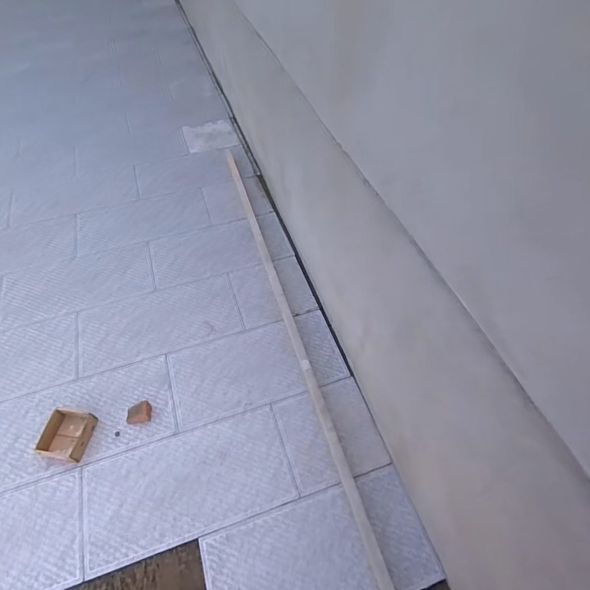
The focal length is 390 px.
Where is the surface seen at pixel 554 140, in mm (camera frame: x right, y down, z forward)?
(267, -159, 405)

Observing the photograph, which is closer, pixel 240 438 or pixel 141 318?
pixel 240 438

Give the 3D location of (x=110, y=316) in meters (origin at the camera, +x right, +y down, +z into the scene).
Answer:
(-0.714, 0.083, 1.521)

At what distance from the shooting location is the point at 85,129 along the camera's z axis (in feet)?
7.395

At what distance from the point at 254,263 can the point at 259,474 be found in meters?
0.825

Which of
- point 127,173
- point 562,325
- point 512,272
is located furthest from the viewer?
point 127,173

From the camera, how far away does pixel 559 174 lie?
40.9 cm

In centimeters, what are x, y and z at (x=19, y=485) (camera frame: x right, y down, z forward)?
(-81.0, 56.2, 115.9)

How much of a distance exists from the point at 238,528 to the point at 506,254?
3.321 feet

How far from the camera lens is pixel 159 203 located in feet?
6.353

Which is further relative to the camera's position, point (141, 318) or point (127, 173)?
point (127, 173)

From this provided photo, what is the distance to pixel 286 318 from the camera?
147.2 centimetres

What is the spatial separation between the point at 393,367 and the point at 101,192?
168.4cm

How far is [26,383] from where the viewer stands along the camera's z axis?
1.360m

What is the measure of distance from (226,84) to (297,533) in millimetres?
2362

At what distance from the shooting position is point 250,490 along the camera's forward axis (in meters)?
1.161

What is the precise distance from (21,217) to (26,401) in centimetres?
94.5

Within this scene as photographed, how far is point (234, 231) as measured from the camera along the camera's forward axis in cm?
179.4

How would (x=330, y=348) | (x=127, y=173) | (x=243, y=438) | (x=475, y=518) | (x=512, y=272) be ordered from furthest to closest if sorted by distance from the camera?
(x=127, y=173)
(x=330, y=348)
(x=243, y=438)
(x=475, y=518)
(x=512, y=272)

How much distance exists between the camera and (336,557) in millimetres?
1055

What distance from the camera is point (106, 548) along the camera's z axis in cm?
106.7

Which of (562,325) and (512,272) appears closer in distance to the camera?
(562,325)

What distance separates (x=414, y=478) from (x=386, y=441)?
0.156 m
